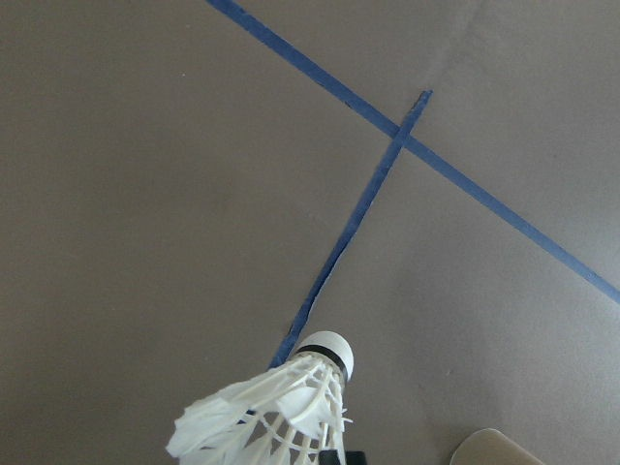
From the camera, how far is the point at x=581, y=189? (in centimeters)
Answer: 38
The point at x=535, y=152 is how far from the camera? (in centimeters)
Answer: 36
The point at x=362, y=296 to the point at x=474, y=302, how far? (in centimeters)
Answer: 10
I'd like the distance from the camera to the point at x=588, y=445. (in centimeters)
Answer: 43
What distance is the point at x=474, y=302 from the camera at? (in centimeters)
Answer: 36
